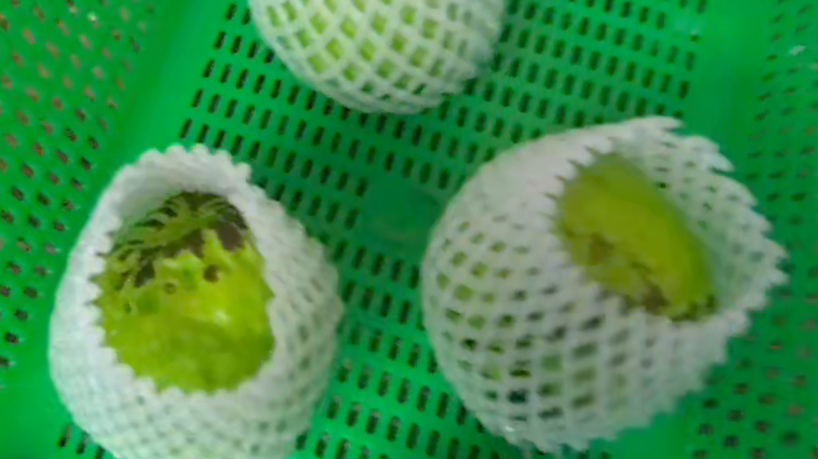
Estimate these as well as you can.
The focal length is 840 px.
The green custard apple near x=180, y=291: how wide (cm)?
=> Approximately 4.0 cm.
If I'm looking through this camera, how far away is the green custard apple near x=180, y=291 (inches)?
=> Approximately 7.9 in.
